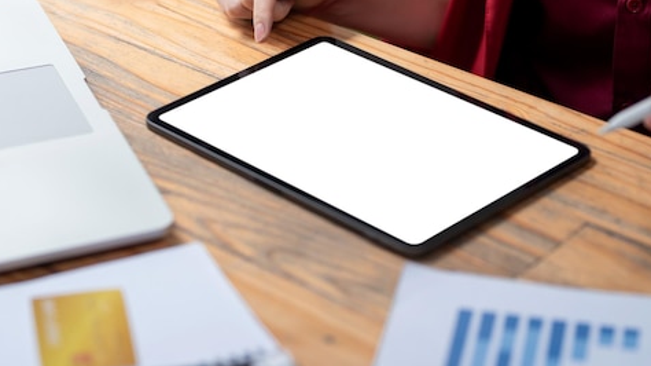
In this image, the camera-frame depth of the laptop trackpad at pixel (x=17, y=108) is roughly 1.31 m.
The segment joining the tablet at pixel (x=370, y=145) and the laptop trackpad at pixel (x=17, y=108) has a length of 0.24 m.
